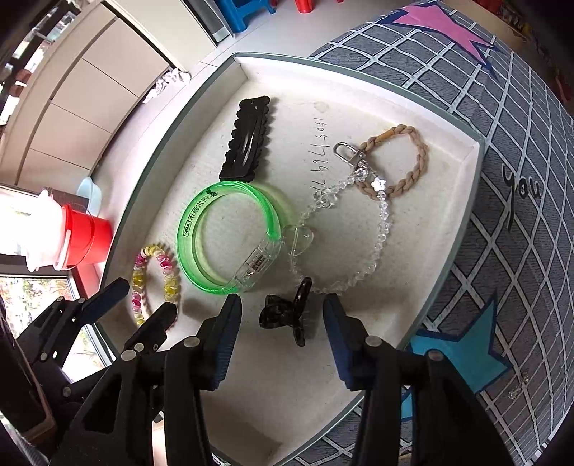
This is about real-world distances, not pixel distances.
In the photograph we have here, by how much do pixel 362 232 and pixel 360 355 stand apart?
0.079 metres

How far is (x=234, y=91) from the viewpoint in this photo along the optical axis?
16.5 centimetres

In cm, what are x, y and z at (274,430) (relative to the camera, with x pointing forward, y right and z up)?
(13.2, -0.5, -15.1)

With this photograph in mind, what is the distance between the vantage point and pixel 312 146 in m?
0.142

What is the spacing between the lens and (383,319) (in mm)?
122

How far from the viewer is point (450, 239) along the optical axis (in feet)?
0.313

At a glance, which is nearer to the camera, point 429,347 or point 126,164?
point 429,347

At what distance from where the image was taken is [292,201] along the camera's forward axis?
0.142 metres

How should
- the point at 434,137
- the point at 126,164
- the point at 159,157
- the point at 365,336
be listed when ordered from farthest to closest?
the point at 126,164 > the point at 159,157 > the point at 434,137 > the point at 365,336

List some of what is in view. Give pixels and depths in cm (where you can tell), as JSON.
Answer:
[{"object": "shallow white tray", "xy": [423, 222], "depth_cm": 12.0}, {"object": "green bangle", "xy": [187, 247]}, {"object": "black hair clip", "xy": [248, 147], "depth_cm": 15.1}, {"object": "grey checked cloth", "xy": [520, 251]}, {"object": "clear bead chain", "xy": [384, 229]}]

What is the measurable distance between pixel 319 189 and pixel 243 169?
5.4 cm

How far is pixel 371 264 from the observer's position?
12.6 centimetres

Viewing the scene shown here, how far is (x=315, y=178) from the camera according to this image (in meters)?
0.140

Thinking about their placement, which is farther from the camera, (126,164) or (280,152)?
(126,164)

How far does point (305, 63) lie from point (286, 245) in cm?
13.6

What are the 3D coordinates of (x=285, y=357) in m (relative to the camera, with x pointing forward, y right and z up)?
(0.135, 0.003, -0.076)

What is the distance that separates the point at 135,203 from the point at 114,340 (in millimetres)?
133

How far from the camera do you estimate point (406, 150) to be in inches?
4.90
